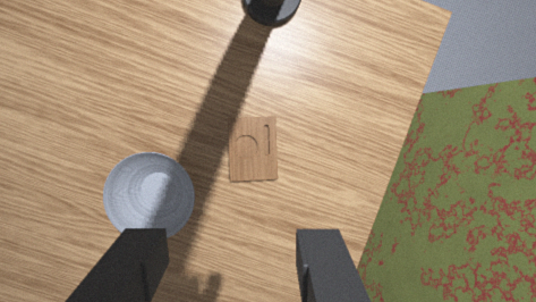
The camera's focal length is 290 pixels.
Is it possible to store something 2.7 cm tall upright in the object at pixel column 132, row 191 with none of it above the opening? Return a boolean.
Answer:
true
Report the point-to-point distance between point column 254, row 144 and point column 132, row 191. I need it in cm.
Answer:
20.1 cm
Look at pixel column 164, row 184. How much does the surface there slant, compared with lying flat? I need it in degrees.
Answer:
0 degrees
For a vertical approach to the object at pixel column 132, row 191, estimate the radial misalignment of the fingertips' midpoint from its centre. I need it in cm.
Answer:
14.4 cm
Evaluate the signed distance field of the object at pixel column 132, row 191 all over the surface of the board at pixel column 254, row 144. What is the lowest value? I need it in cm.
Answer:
6.2 cm
